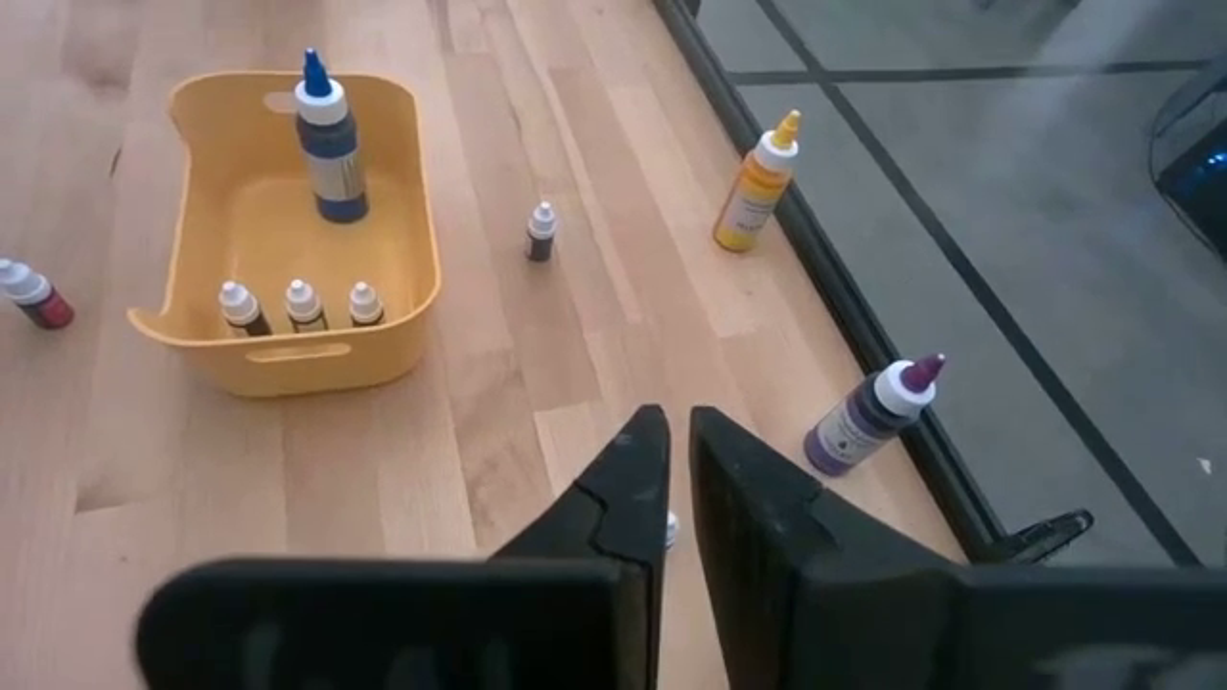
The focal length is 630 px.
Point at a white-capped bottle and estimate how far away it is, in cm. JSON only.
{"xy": [303, 307], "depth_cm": 35.1}
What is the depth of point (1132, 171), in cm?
225.1
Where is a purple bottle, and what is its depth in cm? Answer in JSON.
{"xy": [892, 395], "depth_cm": 32.9}
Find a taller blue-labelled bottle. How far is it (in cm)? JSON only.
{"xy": [326, 117], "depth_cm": 36.7}
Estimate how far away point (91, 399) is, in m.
0.335
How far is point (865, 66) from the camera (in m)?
2.348
